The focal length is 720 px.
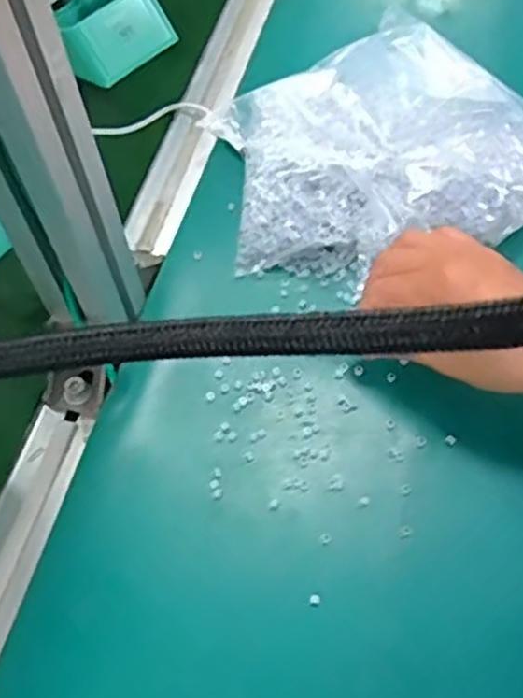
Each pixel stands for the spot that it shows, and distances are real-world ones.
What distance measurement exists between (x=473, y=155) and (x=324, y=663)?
0.322 metres

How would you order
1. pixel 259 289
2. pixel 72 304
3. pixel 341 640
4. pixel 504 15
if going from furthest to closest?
1. pixel 504 15
2. pixel 259 289
3. pixel 72 304
4. pixel 341 640

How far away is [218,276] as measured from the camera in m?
0.469

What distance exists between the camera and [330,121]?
0.486 meters

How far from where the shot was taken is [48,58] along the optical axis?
29.4cm

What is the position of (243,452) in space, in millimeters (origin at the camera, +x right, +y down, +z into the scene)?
(-10, 59, 407)

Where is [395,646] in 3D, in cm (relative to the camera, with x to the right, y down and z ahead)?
(6.8, 15.0, 35.3)

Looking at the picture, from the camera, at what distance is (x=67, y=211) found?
0.333 meters

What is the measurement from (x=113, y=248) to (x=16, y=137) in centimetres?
10.1

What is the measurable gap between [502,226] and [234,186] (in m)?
0.186

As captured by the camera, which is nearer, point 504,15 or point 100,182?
point 100,182

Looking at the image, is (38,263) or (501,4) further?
(501,4)

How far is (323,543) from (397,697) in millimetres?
83

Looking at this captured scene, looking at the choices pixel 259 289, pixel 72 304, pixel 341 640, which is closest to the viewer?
pixel 341 640

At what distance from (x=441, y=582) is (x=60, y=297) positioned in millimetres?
256

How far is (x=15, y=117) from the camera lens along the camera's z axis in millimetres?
287

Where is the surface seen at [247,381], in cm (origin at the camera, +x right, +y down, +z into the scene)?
(-0.8, 2.0, 42.9)

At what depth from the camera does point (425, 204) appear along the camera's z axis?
1.494 ft

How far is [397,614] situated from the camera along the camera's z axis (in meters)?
0.359

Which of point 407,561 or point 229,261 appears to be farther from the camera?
point 229,261

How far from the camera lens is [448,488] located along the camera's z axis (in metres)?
0.391

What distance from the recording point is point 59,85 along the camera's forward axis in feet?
1.002

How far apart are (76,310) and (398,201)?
0.210 m
